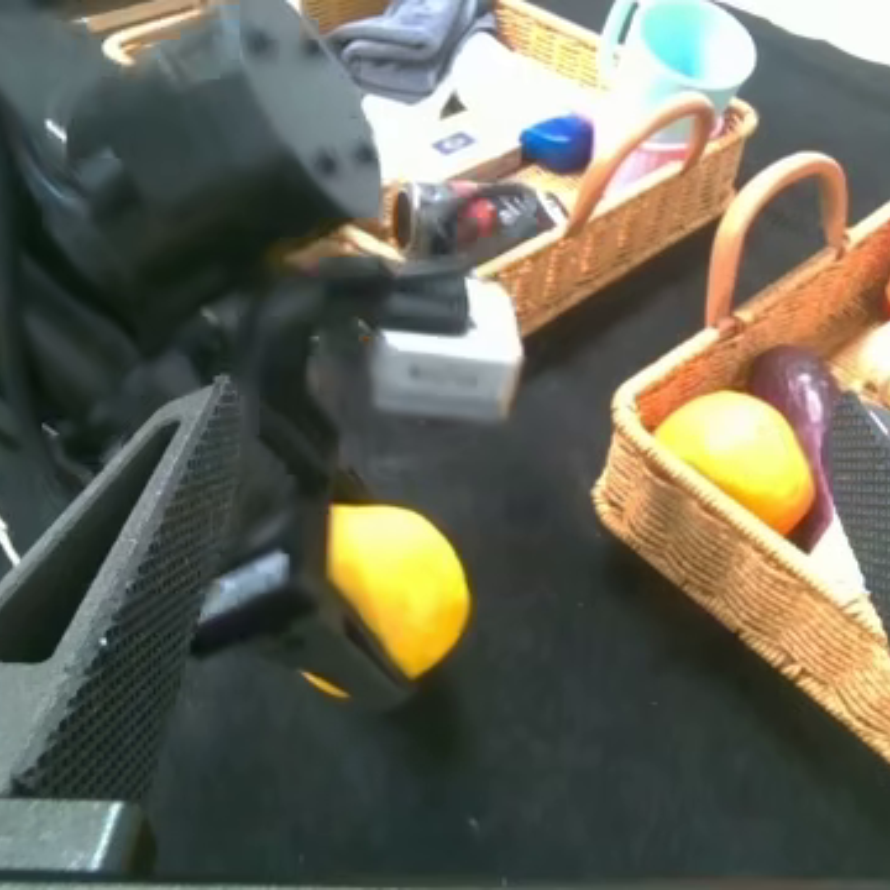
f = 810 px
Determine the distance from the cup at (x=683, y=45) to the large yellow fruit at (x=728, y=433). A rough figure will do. 0.33 m
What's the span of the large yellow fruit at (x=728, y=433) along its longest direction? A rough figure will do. 0.07 m
